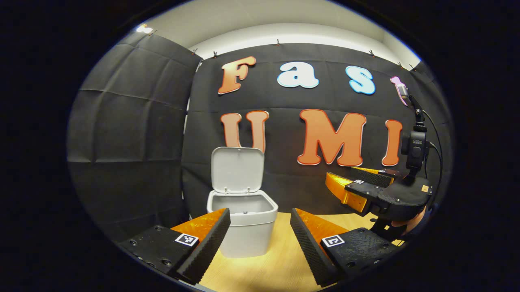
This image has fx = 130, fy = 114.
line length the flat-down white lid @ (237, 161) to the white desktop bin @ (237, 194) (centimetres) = 16.1
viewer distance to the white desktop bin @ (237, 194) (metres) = 0.515
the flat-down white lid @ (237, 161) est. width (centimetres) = 21.3
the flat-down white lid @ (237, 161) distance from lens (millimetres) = 504
